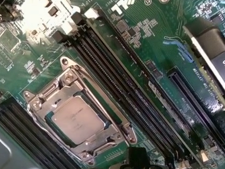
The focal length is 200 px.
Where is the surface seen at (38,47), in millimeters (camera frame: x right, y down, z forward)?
(-64, -32, 178)

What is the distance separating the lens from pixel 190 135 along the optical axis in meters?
0.171

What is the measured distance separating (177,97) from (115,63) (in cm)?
5.8

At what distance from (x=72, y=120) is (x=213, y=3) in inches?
5.82

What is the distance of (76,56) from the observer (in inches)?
6.85

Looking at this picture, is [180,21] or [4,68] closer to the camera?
[180,21]

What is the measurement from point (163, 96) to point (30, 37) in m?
0.123

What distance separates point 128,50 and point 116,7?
3.3 cm

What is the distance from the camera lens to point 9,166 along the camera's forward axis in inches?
8.44

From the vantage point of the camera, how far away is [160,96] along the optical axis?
0.166m

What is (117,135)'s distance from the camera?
18.6 cm

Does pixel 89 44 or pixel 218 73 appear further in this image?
pixel 89 44

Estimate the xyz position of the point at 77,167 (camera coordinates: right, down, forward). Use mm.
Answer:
(-39, 92, 221)

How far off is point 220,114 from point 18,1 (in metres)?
0.190

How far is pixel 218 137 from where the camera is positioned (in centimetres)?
16.2

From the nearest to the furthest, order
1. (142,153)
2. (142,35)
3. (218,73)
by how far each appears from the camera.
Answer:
1. (218,73)
2. (142,153)
3. (142,35)

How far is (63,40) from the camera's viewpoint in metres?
0.152

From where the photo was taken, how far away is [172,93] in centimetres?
16.6

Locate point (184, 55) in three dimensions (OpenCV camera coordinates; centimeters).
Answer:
(5.4, -2.2, 15.1)

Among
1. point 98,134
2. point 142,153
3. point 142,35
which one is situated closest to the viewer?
point 142,153

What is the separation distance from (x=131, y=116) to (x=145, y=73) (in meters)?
0.042

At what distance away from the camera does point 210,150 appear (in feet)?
0.583

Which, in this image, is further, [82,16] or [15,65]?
[15,65]
